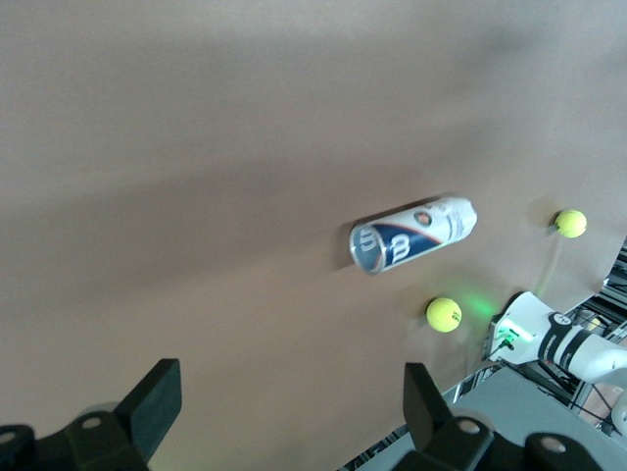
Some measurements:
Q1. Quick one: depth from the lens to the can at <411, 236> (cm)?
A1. Estimated at 55.7cm.

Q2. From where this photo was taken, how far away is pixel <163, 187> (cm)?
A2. 38.6cm or so.

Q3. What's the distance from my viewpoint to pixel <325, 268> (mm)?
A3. Depth: 567mm.

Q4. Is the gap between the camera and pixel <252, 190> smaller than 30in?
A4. Yes

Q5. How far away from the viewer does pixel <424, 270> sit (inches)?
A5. It's 28.2in away.

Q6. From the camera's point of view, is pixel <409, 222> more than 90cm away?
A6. No

